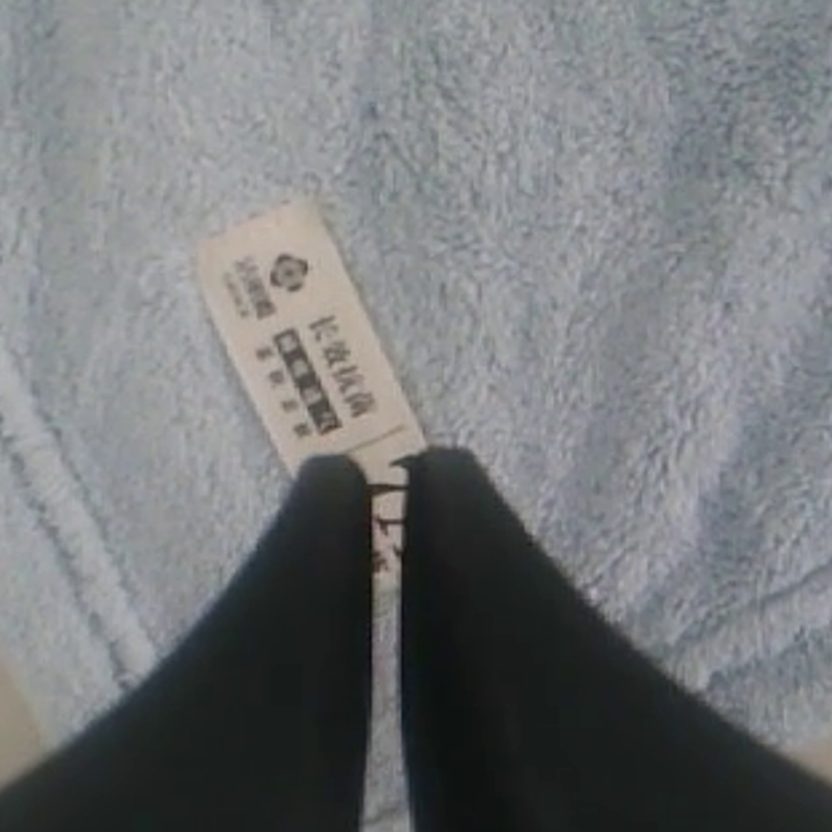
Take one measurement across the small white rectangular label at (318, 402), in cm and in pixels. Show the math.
Physical size ≈ 2.0 cm
Opposite edges: (266, 427), (389, 369)
Size in pixels = √((389 - 266)² + (427 - 369)²) = 136 px
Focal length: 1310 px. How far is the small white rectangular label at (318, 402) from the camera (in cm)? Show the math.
Distance from the camera = focal length · physical size / size in pixels = 1310 · 2.0 / 136 = 19.3 cm
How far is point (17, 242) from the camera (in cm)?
19.1
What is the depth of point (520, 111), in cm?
18.7
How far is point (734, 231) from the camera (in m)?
0.187
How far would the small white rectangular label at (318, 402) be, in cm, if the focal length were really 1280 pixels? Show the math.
Distance from the camera = focal length · physical size / size in pixels = 1280 · 2.0 / 136 = 18.8 cm
